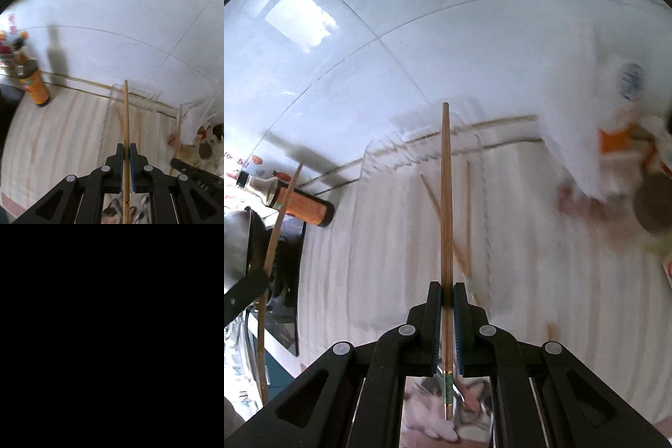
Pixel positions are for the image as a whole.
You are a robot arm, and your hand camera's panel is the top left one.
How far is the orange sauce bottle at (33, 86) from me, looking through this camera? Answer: 23.0 centimeters
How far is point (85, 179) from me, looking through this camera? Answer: 6.7 centimeters
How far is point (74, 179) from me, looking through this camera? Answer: 6.2 centimeters
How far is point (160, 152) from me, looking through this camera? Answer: 31.9 centimeters
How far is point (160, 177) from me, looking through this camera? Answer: 6.1 centimeters
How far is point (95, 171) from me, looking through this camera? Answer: 7.1 centimeters
